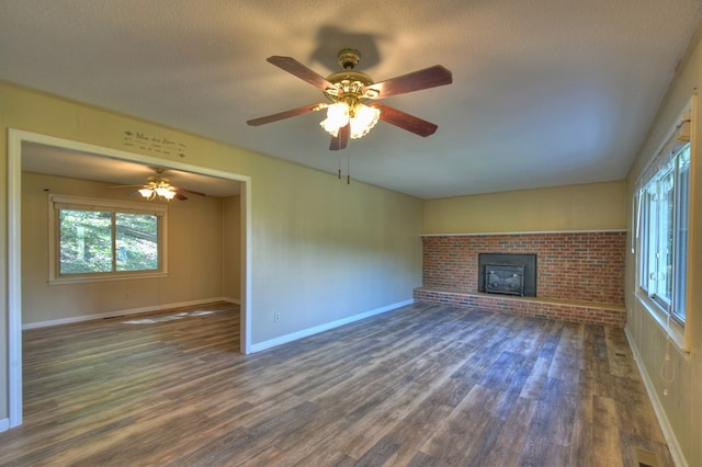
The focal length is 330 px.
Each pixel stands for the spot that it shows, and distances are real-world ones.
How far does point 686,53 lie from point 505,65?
952 millimetres

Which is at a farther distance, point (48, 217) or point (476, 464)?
point (48, 217)

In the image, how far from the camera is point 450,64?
2033 millimetres

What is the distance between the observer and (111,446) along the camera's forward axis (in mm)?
2178

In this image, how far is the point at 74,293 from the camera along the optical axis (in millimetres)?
5543

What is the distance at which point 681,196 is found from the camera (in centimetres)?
228

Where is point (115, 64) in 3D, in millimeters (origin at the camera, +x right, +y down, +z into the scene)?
(-1462, -1053, 2064)

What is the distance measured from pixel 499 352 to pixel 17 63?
5025mm

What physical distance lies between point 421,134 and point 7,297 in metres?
3.16

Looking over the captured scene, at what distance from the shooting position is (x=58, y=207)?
213 inches

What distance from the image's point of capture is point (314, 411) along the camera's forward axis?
8.63ft

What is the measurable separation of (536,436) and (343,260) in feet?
11.9

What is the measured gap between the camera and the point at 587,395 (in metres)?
2.89

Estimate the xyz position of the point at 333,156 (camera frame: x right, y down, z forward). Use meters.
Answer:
(-0.22, -0.98, 4.23)

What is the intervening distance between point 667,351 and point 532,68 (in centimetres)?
214

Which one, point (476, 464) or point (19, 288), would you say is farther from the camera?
point (19, 288)

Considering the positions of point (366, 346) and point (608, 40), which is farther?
point (366, 346)

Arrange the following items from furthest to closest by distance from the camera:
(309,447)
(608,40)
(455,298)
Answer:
(455,298) → (309,447) → (608,40)

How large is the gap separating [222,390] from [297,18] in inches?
116

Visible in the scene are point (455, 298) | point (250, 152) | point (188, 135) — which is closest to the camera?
point (188, 135)

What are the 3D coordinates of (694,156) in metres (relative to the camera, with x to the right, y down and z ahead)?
(1.86, -0.42, 1.79)

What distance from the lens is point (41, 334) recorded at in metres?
4.74

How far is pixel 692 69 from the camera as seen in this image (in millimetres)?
1845
